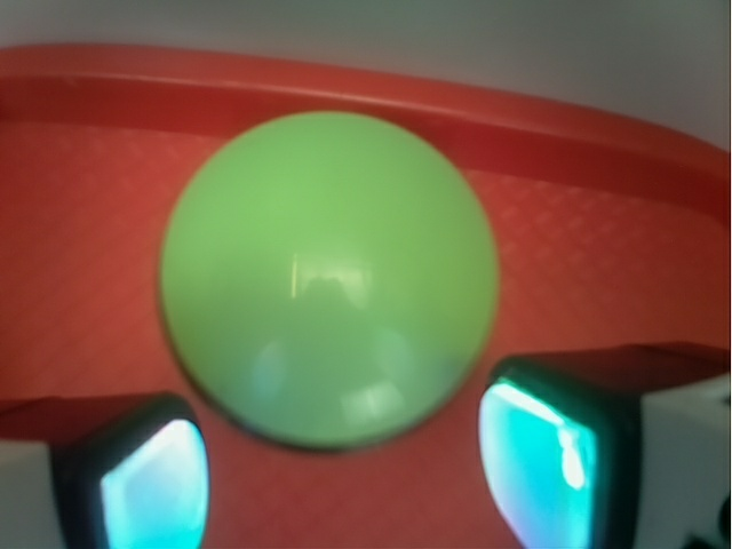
> From this vantage point, how far off is the spot at pixel <669, 29> (centimeters)?
8.0
> Estimate the depth separation of the spot at pixel <615, 301> relative to the spot at pixel <203, 336>. [centimeters]
4.1
> What depth does the camera see the spot at pixel <319, 516> at (centimeters)?
10.1
> The spot at pixel <462, 119> is how far from the camera (centimeters)?
10.6
